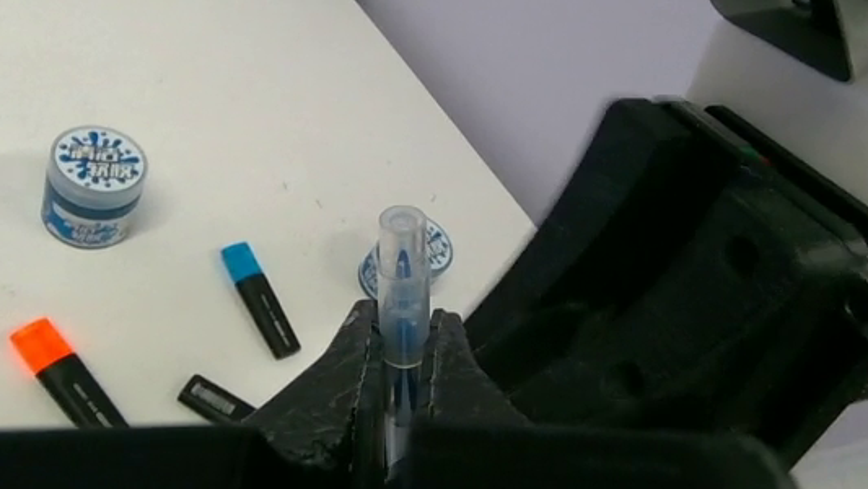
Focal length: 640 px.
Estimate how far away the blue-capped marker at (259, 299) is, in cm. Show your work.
Real size: about 10.4 cm
Endpoints: (233, 245), (287, 355)
Size in the image = sqrt((287 - 233)^2 + (355 - 245)^2) = 123 px
Depth = focal length * real size / size in the image = 640 * 10.4 / 123 = 54.1 cm
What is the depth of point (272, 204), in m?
0.604
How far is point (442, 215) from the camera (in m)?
0.721
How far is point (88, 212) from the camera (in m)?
0.452
